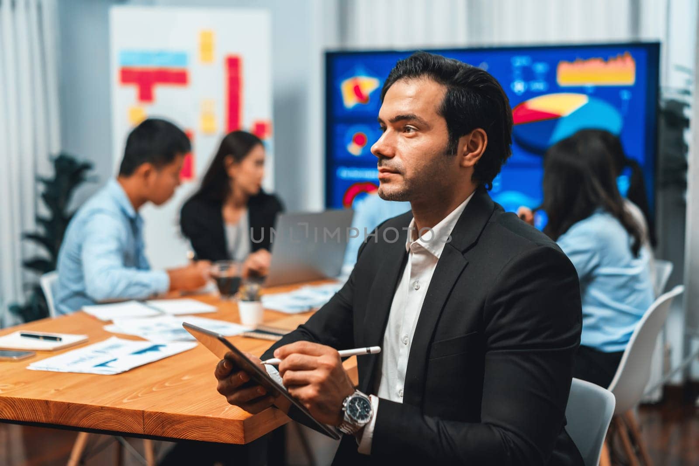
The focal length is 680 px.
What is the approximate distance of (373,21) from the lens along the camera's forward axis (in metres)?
4.52

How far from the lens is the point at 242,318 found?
81.6 inches

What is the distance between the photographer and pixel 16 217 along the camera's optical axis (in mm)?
4133

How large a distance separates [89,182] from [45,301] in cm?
107

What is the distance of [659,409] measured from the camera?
3.75 meters

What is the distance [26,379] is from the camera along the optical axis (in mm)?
1502

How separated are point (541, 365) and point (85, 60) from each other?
4.53 metres

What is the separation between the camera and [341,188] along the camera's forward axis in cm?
429

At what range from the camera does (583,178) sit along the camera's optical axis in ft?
8.16

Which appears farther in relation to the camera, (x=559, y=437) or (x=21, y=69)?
(x=21, y=69)

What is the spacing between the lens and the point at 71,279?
8.36 ft

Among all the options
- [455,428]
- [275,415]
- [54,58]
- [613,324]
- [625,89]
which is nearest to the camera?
[455,428]

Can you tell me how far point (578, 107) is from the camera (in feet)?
12.3

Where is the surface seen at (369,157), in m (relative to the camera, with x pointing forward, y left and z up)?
(4.21, -0.13, 0.47)

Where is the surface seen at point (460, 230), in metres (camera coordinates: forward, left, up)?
(1.33, -0.22, 0.00)

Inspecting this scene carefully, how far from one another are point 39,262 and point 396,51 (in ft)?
8.05

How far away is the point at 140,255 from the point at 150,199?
0.24 m

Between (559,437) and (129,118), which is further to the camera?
(129,118)

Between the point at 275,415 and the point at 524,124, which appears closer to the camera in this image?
the point at 275,415

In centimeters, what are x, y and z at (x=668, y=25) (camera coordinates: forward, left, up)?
(382, -179, 116)

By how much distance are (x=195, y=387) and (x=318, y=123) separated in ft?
11.1

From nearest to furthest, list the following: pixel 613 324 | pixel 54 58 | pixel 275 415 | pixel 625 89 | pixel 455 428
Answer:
pixel 455 428 → pixel 275 415 → pixel 613 324 → pixel 625 89 → pixel 54 58

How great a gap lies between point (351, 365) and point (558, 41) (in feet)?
10.2
